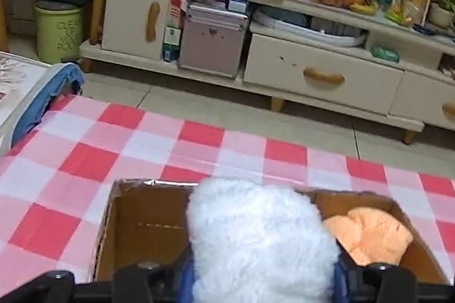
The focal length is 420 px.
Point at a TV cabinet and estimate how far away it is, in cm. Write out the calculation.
Location: (315, 59)
Endpoints: (295, 101), (317, 4)
Size in the image = √((317 − 295)² + (101 − 4)²) = 99 px
True size ≈ 32.3 cm
Distance = focal length × true size / size in the image = 420 × 32.3 / 99 = 137.0 cm
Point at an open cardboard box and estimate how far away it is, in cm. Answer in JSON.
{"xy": [136, 233], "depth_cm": 26.7}
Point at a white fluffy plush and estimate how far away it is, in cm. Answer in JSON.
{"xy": [259, 260], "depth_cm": 11.3}
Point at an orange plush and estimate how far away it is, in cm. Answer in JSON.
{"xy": [374, 233], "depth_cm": 24.6}
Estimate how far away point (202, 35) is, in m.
1.26
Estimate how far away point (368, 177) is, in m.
0.48
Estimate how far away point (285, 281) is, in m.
0.11
